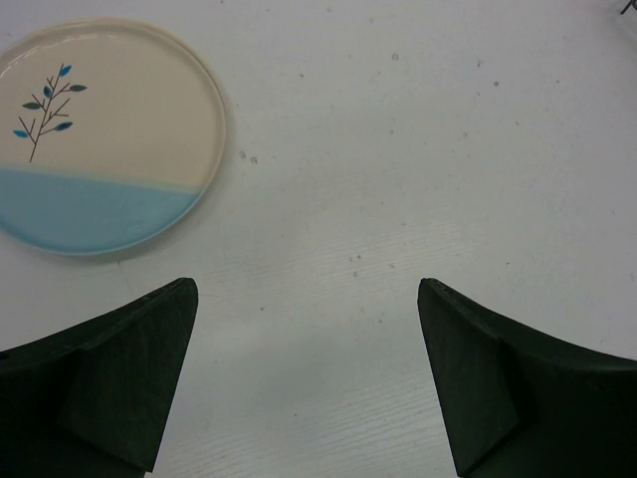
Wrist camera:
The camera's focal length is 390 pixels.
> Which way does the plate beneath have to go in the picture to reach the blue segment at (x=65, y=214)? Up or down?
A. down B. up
A
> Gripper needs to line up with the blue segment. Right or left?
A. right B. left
B
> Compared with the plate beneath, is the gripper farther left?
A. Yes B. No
B
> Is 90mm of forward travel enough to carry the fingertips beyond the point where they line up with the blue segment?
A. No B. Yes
A
